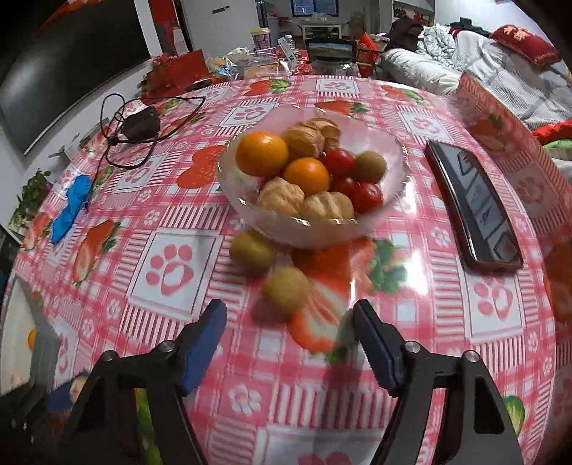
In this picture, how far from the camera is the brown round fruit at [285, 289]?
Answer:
About 4.4 in
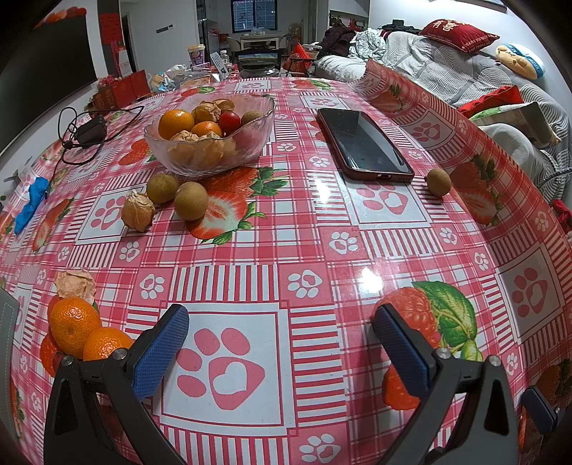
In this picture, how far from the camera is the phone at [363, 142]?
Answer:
About 8.0 in
